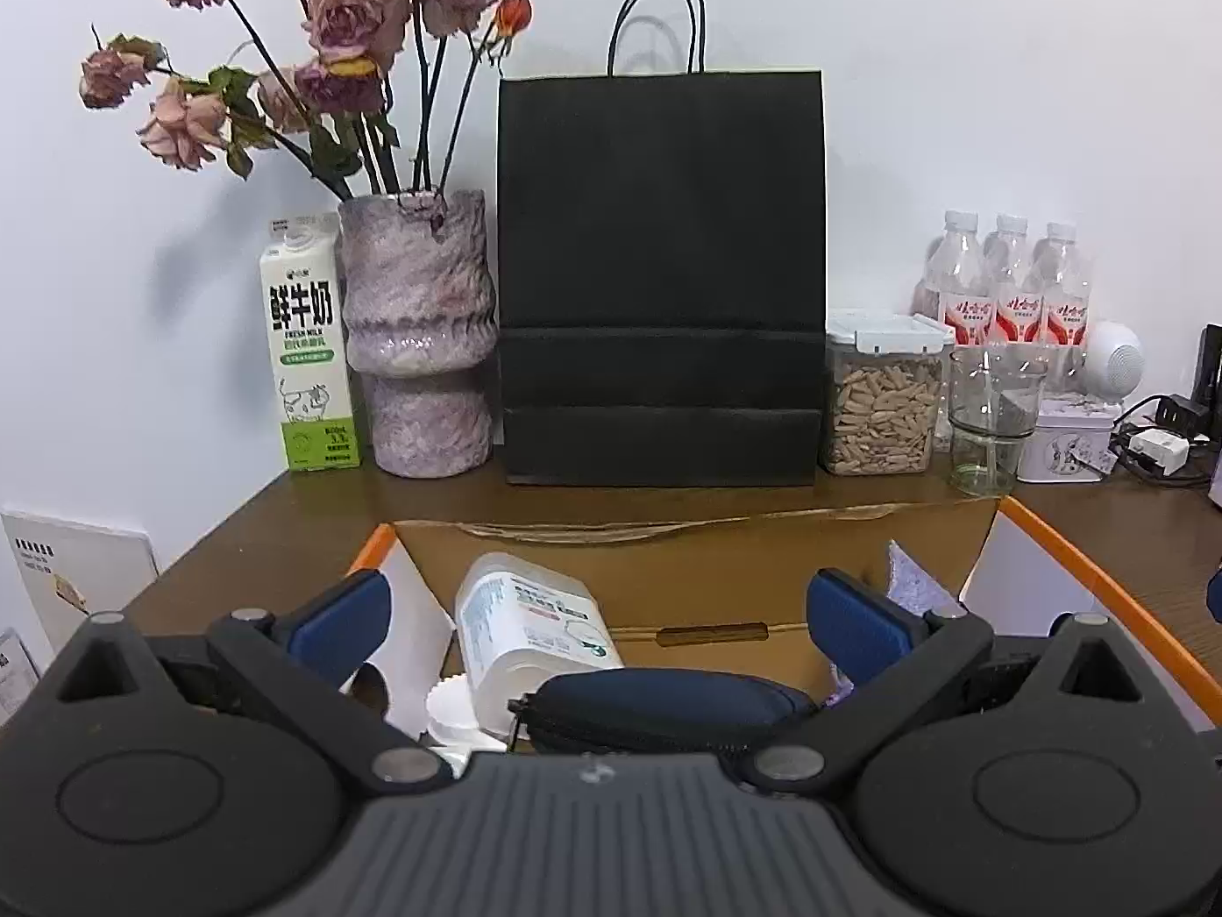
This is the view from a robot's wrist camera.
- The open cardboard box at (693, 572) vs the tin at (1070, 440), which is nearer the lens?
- the open cardboard box
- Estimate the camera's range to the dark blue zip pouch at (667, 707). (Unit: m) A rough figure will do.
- 0.16m
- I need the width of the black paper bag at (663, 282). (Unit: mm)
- 258mm
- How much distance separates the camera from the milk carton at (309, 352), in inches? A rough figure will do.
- 22in
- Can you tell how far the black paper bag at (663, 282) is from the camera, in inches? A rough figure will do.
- 20in
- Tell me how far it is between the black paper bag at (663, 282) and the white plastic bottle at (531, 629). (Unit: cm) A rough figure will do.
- 32cm
